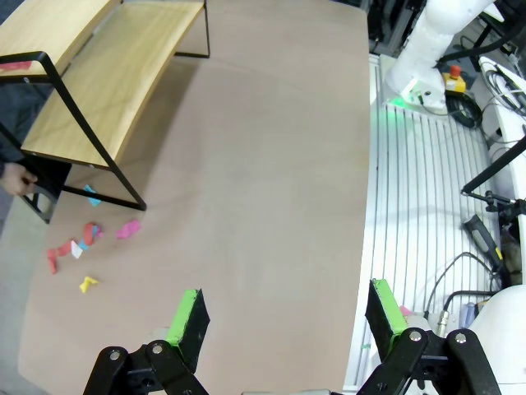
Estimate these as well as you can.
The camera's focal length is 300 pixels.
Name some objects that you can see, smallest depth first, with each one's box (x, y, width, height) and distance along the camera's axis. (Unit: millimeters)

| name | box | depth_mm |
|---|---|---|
| yellow plastic piece | [80, 276, 19, 17] | 439 |
| red plastic piece | [48, 249, 10, 25] | 458 |
| white plastic piece | [71, 240, 12, 19] | 464 |
| red plastic piece | [57, 239, 15, 18] | 464 |
| red plastic piece | [84, 223, 11, 23] | 474 |
| pink plastic piece | [117, 220, 24, 19] | 491 |
| black screwdriver | [464, 215, 46, 74] | 659 |
| yellow plastic piece | [442, 72, 25, 21] | 813 |

